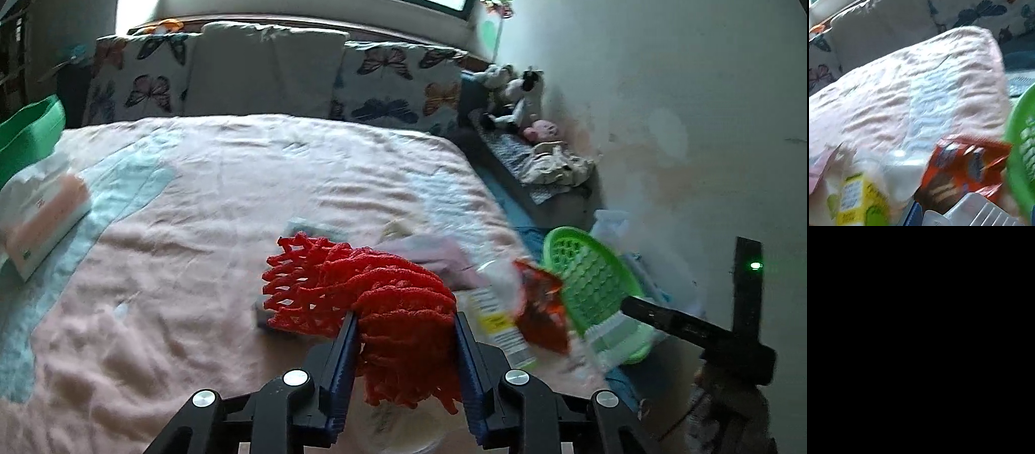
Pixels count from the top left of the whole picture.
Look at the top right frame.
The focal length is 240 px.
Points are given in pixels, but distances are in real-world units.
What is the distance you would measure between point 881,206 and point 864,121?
22.0cm

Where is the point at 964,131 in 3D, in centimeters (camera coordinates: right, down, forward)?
(5.4, 2.3, 29.7)

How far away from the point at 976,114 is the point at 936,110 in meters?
0.072

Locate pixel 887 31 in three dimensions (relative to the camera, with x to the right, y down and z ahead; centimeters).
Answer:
(-19.3, -42.7, 119.5)

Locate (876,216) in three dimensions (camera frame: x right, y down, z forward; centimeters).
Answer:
(-5.2, 10.5, 23.1)

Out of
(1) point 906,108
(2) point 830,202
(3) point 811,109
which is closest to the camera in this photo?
(2) point 830,202

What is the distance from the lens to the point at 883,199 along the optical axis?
0.256 meters

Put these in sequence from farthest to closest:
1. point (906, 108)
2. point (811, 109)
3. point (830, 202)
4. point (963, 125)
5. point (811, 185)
point (811, 109), point (906, 108), point (963, 125), point (830, 202), point (811, 185)

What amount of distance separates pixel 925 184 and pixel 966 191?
0.041 metres

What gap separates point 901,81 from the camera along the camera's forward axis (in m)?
0.484

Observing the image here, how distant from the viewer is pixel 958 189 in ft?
0.725

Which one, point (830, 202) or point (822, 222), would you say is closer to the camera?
point (822, 222)

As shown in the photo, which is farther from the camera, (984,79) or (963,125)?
(984,79)

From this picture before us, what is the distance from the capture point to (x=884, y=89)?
49.3 centimetres

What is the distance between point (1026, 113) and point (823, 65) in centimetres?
132.5

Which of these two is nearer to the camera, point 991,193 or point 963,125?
point 991,193

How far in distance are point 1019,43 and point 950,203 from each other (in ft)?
3.330

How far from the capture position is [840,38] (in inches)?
50.62

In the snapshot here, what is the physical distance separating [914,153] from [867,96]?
0.791 feet

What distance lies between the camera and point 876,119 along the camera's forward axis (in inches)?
16.70

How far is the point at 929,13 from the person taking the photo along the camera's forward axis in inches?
45.07

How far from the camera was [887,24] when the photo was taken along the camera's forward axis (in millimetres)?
1183

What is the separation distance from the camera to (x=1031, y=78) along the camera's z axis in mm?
791
